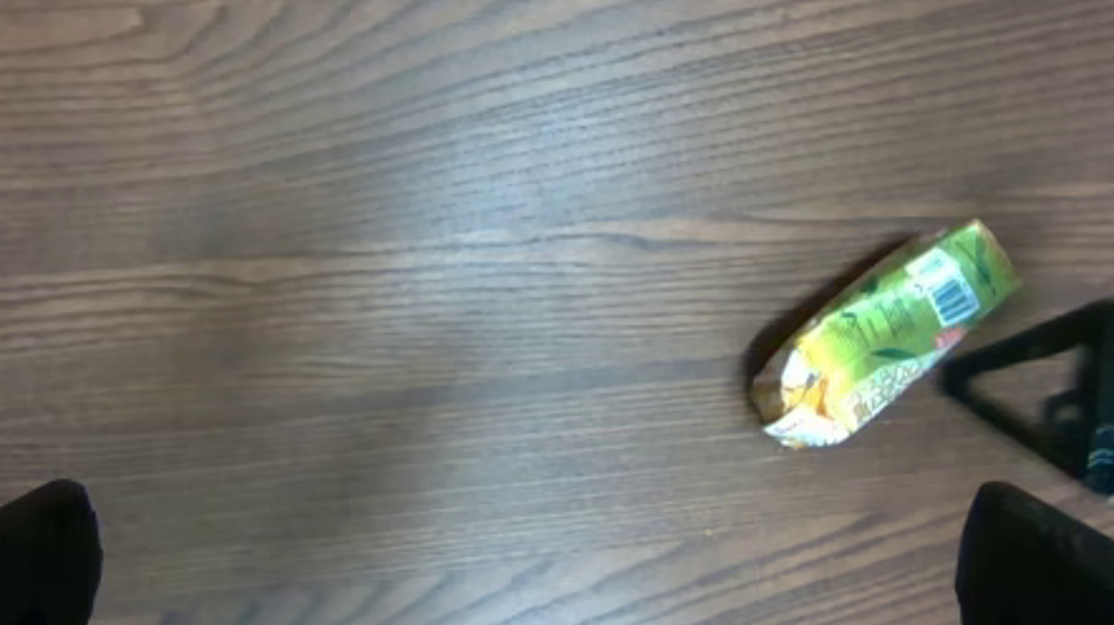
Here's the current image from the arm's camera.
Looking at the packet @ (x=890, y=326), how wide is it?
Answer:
approx. 5.2 centimetres
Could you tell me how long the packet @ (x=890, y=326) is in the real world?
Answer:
approx. 15.1 centimetres
